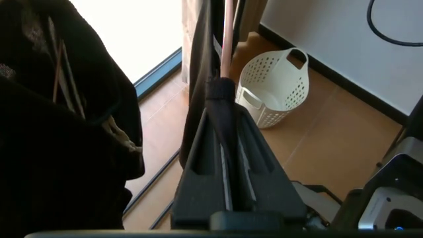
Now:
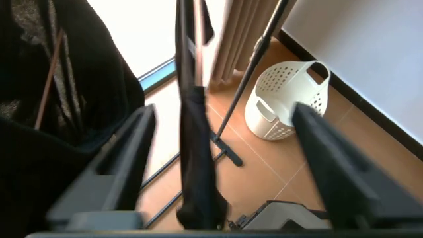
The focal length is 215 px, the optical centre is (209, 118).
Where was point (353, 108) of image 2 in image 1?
[337, 88]
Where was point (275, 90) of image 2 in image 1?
[261, 81]
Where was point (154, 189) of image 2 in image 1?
[159, 188]
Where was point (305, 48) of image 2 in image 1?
[283, 37]
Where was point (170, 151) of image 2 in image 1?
[170, 151]
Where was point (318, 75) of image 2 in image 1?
[299, 61]
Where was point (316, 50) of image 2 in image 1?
[294, 38]
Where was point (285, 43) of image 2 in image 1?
[265, 35]
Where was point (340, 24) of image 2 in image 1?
[311, 11]
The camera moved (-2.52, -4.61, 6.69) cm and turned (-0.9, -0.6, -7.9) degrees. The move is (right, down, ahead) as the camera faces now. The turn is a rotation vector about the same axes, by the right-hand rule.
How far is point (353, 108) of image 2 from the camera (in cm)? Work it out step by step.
Match in image 1: (337, 88)
Lens distortion: small
Without the rotation = (337, 88) rotated by (0.9, 0.6, 7.9) degrees = (343, 103)
Disparity in x = 343 - 353 = -10 px
Pixels from centre = 343 - 209 = 134 px
Depth = (focal length × move right - pixels from centre × move ahead) / disparity = (215 × (-2.52) - 134 × 6.69) / (-10) = (-541.8 - 896.46) / (-10) = -1438.26 / (-10) = 143.8 cm
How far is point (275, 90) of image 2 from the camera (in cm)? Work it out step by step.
Match in image 1: (261, 81)
Lens distortion: small
Without the rotation = (261, 81) rotated by (0.9, 0.6, 7.9) degrees = (268, 85)
Disparity in x = 268 - 275 = -7 px, too small to triangulate
Estimated depth ≈ 134.1 cm
